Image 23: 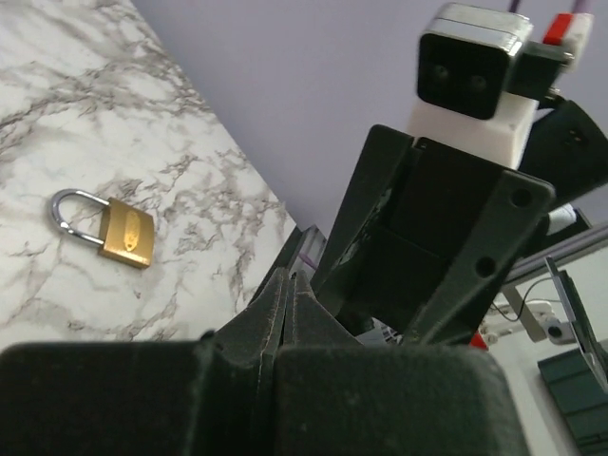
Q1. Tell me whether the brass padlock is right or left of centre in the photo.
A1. left

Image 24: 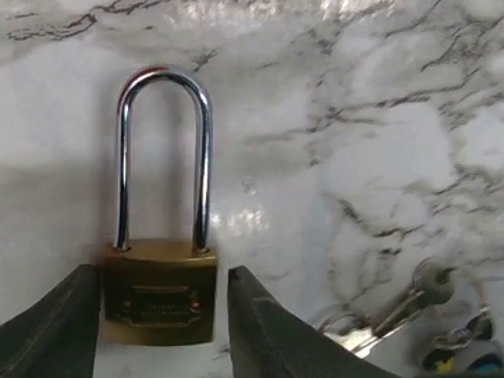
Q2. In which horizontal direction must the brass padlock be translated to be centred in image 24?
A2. right

